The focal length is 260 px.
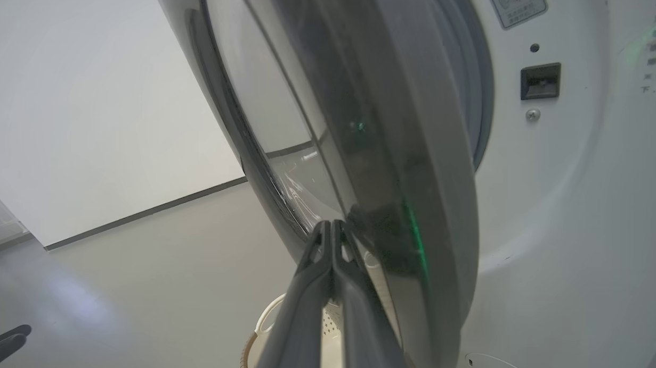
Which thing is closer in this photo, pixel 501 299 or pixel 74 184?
pixel 501 299

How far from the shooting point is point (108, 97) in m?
1.153

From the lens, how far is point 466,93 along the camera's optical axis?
18.8 cm

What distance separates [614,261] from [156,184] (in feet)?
5.364

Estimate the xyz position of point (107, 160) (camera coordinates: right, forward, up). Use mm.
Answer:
(-1120, 1267, 118)

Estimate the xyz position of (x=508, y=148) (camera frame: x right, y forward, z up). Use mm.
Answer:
(132, 188, 26)

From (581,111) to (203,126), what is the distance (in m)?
1.413

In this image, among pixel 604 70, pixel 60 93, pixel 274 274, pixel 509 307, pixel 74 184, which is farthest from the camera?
pixel 74 184

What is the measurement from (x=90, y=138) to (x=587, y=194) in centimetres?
169.1

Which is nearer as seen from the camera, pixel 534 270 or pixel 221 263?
pixel 534 270

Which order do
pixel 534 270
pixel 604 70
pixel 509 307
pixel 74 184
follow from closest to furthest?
pixel 604 70 → pixel 534 270 → pixel 509 307 → pixel 74 184

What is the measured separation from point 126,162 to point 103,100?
314 millimetres

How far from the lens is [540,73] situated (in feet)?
0.504

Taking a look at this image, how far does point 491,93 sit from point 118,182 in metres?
1.665

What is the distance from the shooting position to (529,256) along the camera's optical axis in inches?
7.93

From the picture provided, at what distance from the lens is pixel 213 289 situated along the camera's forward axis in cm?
78.7

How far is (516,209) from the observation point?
0.202m

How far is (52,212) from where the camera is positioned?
4.149 feet

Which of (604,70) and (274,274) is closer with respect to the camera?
(604,70)

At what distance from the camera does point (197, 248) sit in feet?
3.355

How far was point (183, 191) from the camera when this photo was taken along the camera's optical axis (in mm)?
1424

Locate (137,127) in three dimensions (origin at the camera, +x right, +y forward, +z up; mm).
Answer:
(-936, 1242, 280)

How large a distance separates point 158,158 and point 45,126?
0.495 m
